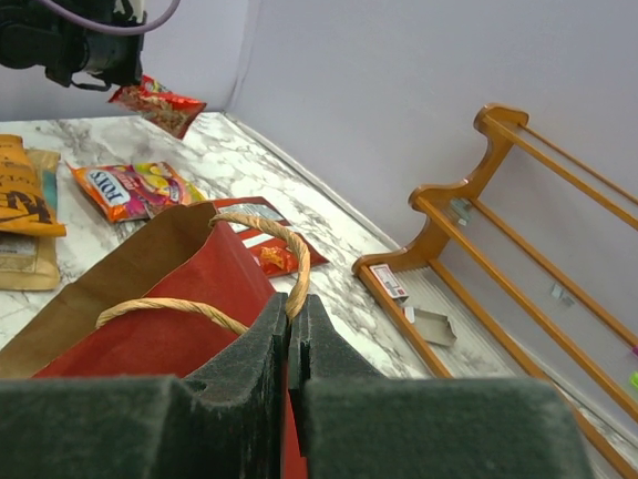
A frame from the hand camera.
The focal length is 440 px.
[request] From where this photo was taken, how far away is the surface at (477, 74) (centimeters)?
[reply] 67.6 centimeters
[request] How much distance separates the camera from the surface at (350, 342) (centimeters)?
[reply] 58.4 centimeters
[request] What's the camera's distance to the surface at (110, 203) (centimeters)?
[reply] 59.3 centimeters
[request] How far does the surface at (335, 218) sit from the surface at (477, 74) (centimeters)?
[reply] 33.7 centimeters
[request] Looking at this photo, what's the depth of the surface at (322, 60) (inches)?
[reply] 33.6 inches
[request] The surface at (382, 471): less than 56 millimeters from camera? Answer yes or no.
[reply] yes
